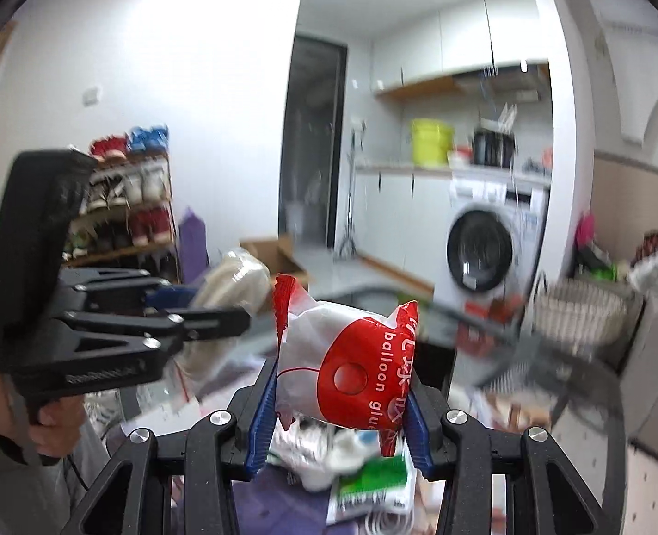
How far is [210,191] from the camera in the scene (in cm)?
140.5

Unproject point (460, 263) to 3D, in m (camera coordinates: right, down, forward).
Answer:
(0.711, -0.032, 1.429)

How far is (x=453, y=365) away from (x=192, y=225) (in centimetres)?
118.7

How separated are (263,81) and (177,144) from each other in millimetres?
593

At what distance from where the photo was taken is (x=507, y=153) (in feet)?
4.14

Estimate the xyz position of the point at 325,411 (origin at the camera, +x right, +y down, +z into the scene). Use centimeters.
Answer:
(-0.1, 4.9, 8.9)

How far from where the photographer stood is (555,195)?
957 mm

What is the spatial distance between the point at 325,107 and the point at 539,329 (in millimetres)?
2275

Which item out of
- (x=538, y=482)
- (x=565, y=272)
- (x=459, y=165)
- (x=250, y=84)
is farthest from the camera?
(x=459, y=165)

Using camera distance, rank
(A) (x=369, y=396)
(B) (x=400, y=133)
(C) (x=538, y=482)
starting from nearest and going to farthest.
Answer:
(C) (x=538, y=482)
(A) (x=369, y=396)
(B) (x=400, y=133)

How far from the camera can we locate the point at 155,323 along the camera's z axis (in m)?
0.12

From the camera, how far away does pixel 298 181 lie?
2342mm

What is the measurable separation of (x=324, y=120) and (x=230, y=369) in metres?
2.36

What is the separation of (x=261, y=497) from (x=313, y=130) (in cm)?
247.9

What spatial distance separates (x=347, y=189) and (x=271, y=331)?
2.09m

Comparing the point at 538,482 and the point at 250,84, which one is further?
the point at 250,84

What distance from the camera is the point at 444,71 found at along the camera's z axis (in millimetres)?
1529

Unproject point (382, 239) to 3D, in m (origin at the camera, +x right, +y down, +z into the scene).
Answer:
(0.419, -0.224, 2.217)

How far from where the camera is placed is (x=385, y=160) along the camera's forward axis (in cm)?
249.5

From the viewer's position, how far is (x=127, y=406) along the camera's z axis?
0.25 m

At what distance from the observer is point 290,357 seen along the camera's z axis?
9.7cm

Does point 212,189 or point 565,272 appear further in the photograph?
point 212,189

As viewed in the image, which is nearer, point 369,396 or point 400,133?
point 369,396
